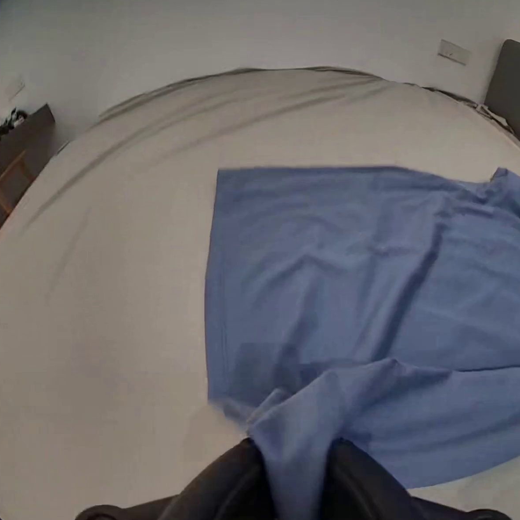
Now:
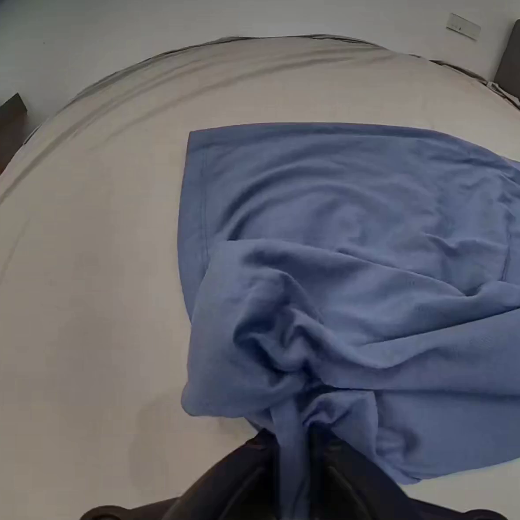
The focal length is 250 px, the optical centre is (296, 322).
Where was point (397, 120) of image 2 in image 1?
[369, 161]
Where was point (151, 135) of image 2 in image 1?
[187, 170]
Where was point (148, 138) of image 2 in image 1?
[186, 173]
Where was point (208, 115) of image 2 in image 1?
[230, 158]
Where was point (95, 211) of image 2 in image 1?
[152, 224]
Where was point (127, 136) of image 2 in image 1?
[168, 168]
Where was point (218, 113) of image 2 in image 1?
[237, 156]
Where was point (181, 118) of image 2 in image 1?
[209, 158]
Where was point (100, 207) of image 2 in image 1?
[156, 222]
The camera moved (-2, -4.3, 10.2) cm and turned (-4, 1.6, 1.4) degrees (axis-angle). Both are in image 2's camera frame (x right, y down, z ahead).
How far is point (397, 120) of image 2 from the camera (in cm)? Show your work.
Same point in image 1: (369, 161)
Lens distortion: too large to triangulate
Estimated depth: about 22.5 cm
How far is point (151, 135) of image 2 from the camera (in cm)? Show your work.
Same point in image 1: (187, 170)
Lens distortion: too large to triangulate
Estimated depth: about 20.5 cm
